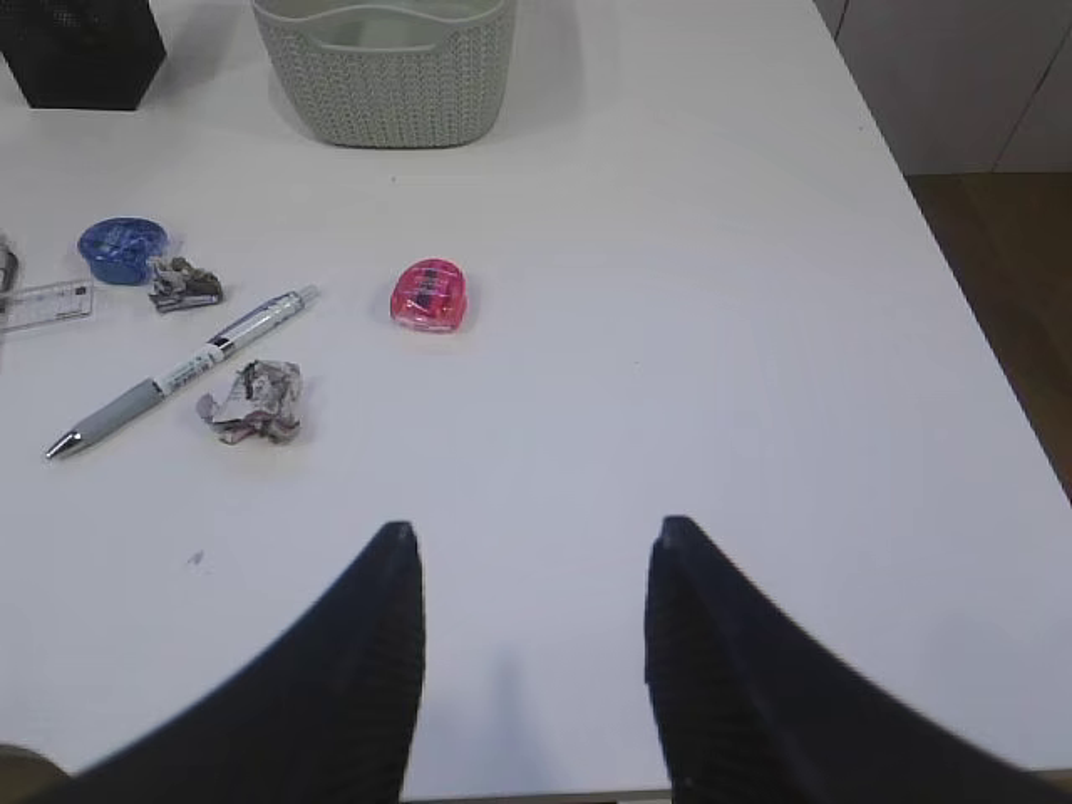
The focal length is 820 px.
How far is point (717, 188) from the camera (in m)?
0.510
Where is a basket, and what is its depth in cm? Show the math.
Position in the image: (389, 74)
Edges: (278, 74), (506, 74)
Size in pixels = 506 - 278 = 228 px
Actual size ~ 13.4 cm
Distance from the camera = focal length * actual size / size in pixels = 820 * 13.4 / 228 = 48.2 cm
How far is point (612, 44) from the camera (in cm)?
61.3
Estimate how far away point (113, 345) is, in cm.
42.4
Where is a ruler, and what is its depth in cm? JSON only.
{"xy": [57, 302], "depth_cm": 42.9}
